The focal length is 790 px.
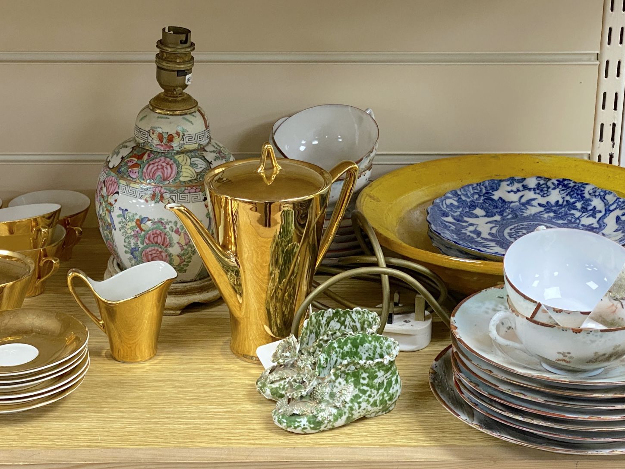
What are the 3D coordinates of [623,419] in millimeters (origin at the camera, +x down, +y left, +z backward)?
(150, -251, -647)

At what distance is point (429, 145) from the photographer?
114cm

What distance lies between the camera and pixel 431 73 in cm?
109

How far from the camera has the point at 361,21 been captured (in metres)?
1.06

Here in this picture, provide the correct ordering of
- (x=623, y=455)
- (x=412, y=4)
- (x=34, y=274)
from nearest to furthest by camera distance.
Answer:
(x=623, y=455) < (x=34, y=274) < (x=412, y=4)

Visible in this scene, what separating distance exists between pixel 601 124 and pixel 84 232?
0.75 meters

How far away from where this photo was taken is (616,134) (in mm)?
1126

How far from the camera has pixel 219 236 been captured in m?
0.79

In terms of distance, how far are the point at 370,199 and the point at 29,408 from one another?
1.53 ft

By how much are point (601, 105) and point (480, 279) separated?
43 centimetres

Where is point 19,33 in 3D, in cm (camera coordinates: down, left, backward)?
(-27, 39, -105)

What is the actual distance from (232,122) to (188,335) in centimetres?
35

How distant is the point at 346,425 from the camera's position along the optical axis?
2.34 feet

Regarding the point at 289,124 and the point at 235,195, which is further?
the point at 289,124

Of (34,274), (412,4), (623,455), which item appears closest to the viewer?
(623,455)

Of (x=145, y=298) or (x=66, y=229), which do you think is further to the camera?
(x=66, y=229)

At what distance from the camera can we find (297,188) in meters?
0.77

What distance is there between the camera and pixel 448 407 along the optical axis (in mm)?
712

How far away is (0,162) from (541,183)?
74 centimetres

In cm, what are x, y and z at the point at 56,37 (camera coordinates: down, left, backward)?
(-27, 35, -106)

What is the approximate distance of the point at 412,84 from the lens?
1099 millimetres

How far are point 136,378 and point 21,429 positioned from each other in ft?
0.41

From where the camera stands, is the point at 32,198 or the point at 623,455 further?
the point at 32,198
